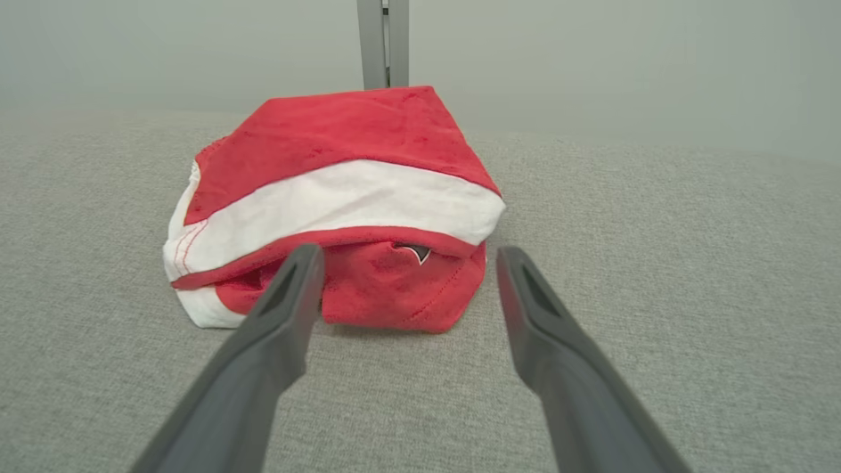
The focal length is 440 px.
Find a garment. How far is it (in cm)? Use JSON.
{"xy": [340, 197], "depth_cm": 20.4}
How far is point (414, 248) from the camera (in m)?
0.20
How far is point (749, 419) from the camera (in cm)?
17.7
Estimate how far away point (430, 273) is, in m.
0.20
